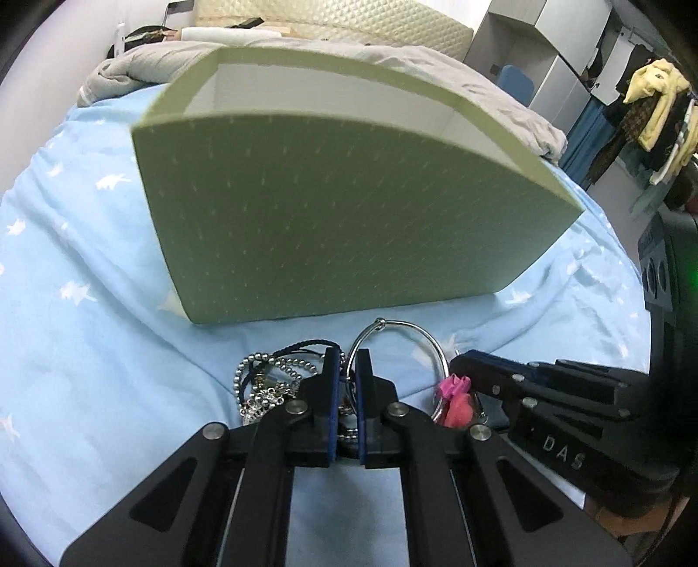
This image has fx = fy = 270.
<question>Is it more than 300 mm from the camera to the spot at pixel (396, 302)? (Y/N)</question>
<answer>N</answer>
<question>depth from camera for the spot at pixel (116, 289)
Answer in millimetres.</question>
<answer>110 mm</answer>
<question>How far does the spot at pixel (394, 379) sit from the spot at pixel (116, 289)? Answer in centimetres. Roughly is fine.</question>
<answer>17 cm</answer>
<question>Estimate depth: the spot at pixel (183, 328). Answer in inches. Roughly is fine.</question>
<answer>5 in</answer>
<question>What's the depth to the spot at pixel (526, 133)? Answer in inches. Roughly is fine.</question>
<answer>26 in</answer>
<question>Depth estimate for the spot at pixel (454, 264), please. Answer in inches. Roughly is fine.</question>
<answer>6 in</answer>
